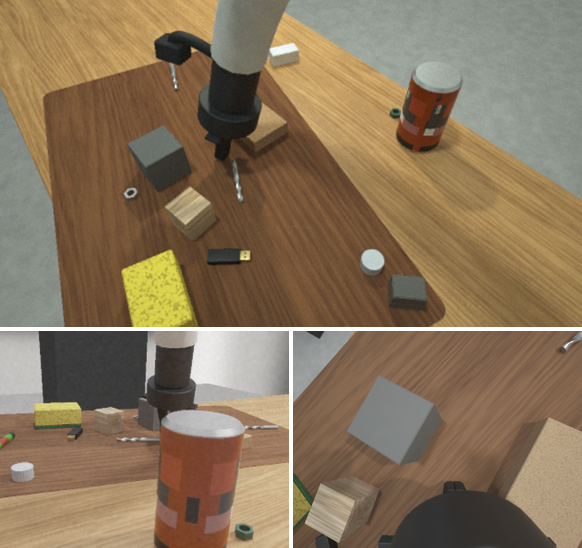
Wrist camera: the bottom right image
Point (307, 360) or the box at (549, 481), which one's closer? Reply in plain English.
The box at (549, 481) is closest.

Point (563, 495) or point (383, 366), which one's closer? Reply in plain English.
Point (563, 495) is closest.

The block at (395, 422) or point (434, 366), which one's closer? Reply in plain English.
The block at (395, 422) is closest.

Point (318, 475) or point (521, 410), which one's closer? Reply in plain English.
Point (521, 410) is closest.

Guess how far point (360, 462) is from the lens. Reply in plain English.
About 0.176 m.

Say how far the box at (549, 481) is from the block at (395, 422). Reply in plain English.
The distance is about 0.144 m.

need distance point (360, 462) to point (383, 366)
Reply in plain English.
Around 0.128 m, point to point.

